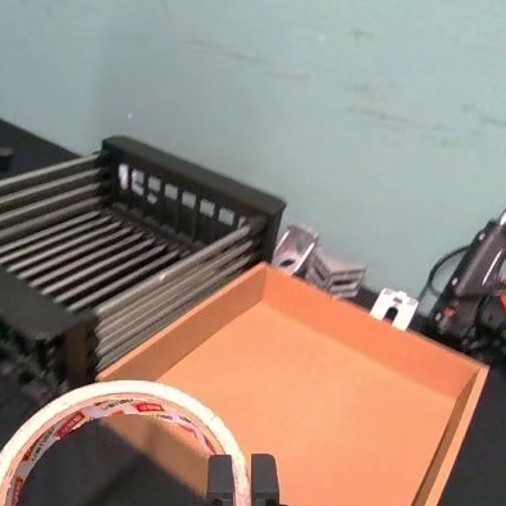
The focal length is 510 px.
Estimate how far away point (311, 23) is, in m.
0.456
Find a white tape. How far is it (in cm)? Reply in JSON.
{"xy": [145, 399], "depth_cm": 19.5}
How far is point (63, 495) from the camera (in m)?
0.291
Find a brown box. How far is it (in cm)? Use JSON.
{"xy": [361, 405], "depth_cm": 38.0}
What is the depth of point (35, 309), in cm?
28.7
